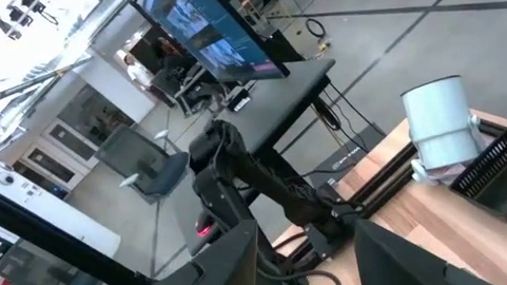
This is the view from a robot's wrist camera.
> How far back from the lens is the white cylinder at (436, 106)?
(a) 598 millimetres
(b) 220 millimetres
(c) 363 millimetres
a
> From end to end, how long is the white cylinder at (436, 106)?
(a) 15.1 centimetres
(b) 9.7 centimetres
a
